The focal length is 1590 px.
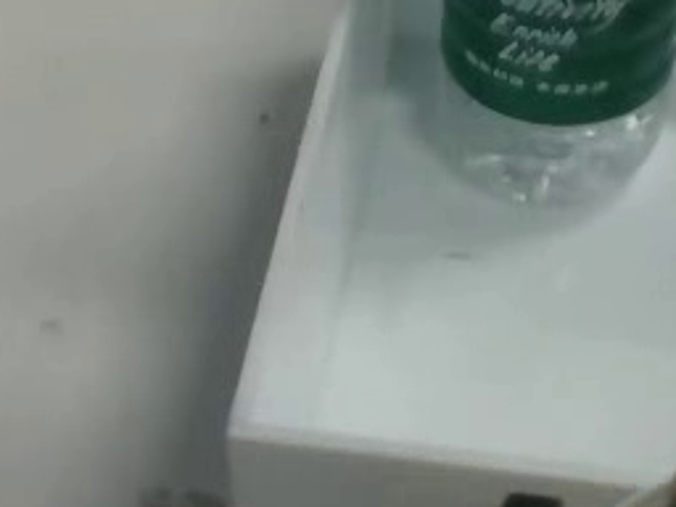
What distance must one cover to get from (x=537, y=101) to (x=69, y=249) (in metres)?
0.124

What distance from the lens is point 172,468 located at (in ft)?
1.200

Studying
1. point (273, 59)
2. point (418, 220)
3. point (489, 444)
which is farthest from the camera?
point (273, 59)

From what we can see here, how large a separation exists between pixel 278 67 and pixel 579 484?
8.29 inches

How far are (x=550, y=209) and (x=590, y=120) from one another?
3.3cm

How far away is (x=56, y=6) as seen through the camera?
1.545 feet

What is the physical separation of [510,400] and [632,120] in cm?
7.8

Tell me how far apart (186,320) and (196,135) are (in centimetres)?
6.4

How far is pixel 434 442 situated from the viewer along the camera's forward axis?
0.367 meters

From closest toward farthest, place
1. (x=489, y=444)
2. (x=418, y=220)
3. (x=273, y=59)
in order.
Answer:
(x=489, y=444)
(x=418, y=220)
(x=273, y=59)

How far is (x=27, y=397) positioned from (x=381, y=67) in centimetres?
12.6

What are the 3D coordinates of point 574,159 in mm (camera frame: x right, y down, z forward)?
(59, -24, 398)

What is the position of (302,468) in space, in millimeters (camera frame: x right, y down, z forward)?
(-6, 38, 284)

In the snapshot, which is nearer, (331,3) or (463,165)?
(463,165)

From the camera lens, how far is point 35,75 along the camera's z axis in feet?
1.483

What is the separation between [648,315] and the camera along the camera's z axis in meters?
0.390

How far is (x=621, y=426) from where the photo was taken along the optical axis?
369 millimetres

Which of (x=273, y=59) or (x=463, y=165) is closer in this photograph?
(x=463, y=165)

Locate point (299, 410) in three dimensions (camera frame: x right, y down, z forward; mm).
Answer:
(-8, 34, 343)

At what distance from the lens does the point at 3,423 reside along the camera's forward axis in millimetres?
375

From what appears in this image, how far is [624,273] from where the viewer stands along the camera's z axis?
0.399 m

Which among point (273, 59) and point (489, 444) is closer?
point (489, 444)

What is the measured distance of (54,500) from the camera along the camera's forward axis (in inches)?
14.22
